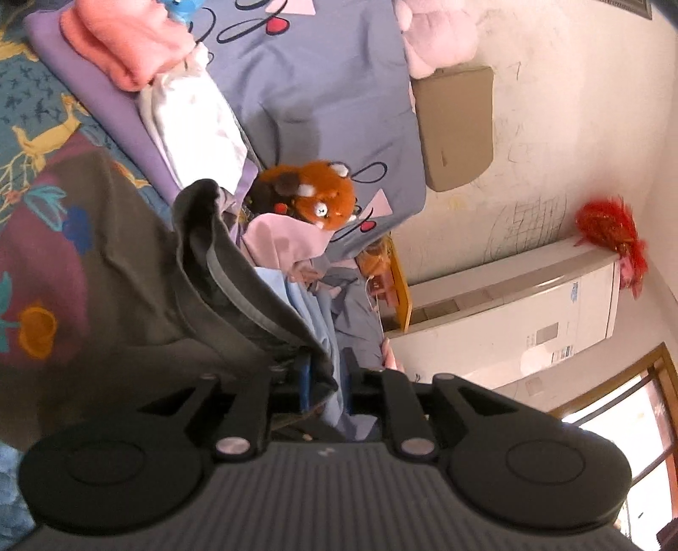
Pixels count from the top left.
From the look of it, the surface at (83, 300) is 14.1 cm from the camera.
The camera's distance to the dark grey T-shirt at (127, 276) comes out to 18.1 cm.
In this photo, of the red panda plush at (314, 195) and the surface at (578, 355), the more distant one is the surface at (578, 355).
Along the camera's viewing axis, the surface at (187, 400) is 7.4 cm out.
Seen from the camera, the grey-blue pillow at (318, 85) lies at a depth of 56.8 cm.
